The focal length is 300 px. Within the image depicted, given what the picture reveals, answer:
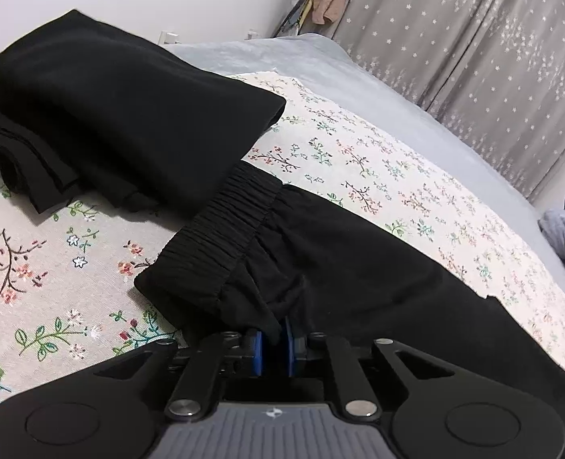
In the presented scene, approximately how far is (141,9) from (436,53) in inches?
75.55

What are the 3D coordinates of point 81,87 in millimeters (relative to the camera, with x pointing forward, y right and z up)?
(188, -164, 122)

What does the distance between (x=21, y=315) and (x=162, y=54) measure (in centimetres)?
30.2

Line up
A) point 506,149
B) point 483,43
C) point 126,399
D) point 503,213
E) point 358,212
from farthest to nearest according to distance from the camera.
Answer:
1. point 506,149
2. point 483,43
3. point 503,213
4. point 358,212
5. point 126,399

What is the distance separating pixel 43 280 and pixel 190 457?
0.640ft

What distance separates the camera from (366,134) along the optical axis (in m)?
0.528

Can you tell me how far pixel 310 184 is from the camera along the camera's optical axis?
362 mm

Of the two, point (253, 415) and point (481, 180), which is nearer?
point (253, 415)

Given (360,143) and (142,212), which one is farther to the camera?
(360,143)

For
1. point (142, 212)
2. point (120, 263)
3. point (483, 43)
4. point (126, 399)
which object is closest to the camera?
point (126, 399)

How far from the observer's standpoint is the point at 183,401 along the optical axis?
59 millimetres

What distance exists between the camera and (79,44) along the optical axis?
0.677 feet

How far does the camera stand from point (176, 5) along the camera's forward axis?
3.448 feet

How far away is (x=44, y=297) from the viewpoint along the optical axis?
0.155 meters

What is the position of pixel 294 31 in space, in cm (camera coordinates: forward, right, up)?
(192.2, 10.3, 149.9)

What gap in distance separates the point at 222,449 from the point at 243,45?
0.838 m

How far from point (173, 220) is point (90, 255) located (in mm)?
79

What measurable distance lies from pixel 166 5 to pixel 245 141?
1.267m

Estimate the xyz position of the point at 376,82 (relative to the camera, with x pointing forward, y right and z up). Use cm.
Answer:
(107.3, 37.9, 59.6)

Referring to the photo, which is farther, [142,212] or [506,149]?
[506,149]

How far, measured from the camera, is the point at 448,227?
0.425m

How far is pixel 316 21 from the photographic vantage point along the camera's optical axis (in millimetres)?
1833

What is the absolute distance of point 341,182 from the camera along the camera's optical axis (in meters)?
0.389
